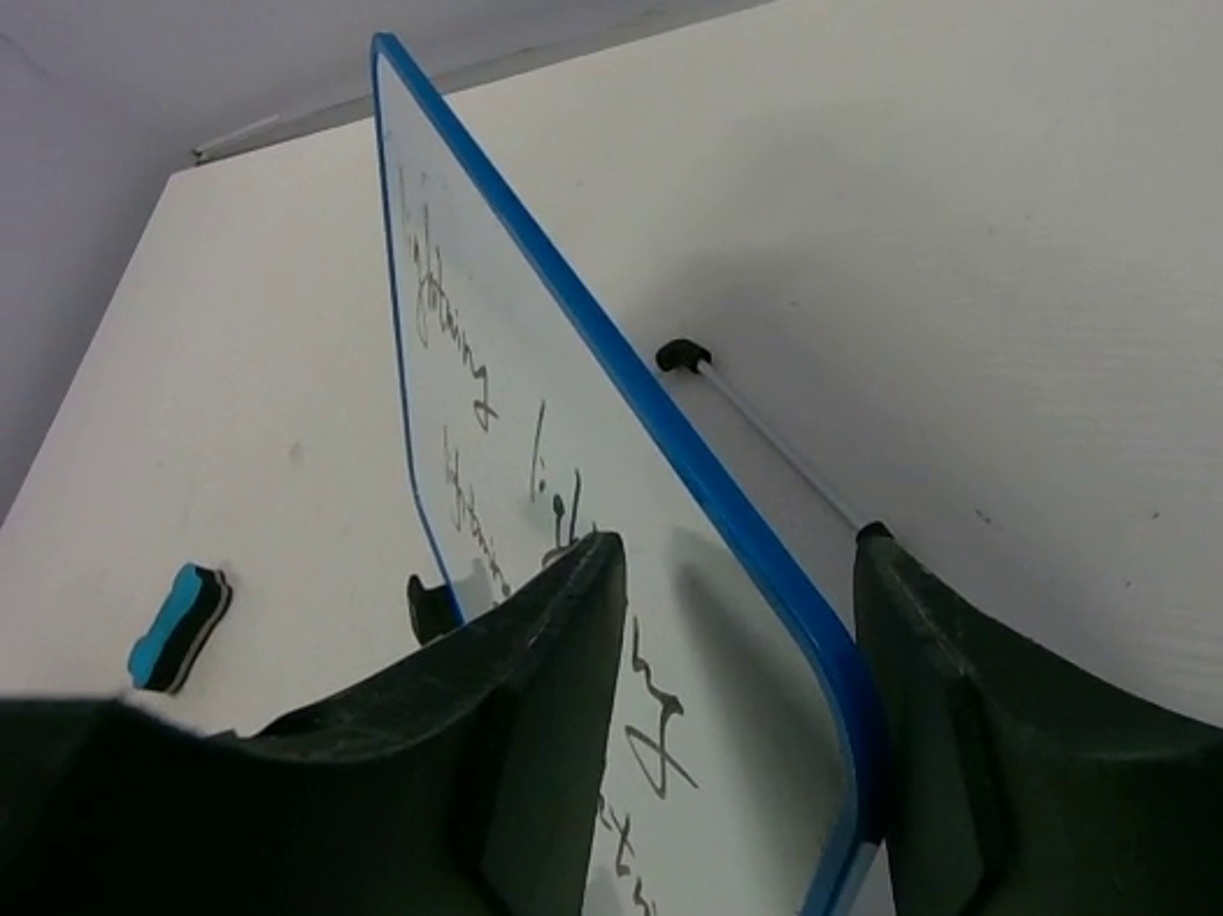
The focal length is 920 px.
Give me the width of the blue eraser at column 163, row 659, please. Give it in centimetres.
Approx. 3.3 centimetres
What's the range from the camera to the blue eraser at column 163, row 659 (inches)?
Approx. 20.5 inches
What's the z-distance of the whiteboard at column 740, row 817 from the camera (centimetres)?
Approx. 15.5 centimetres
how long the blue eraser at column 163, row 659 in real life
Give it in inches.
Approx. 3.0 inches
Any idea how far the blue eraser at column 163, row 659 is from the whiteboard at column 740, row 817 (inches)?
Approx. 19.7 inches
